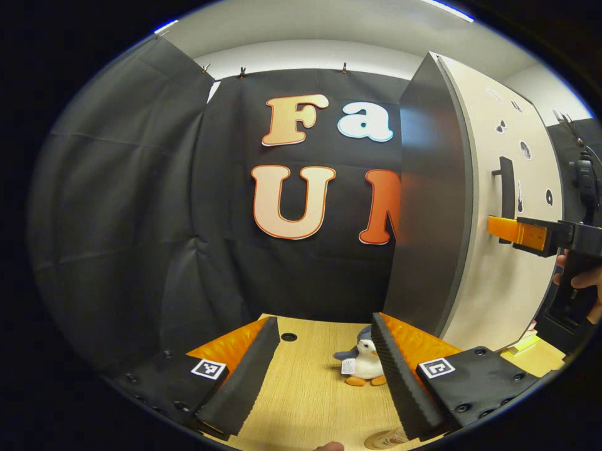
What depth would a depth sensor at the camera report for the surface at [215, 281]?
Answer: approximately 80 cm
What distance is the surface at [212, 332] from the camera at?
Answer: approximately 76 cm
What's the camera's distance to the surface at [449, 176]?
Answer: approximately 27 cm
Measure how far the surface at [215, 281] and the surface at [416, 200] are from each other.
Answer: approximately 84 cm
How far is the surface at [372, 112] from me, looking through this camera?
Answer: approximately 72 cm
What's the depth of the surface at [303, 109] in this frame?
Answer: approximately 76 cm
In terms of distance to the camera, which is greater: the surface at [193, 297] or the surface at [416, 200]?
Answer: the surface at [193, 297]
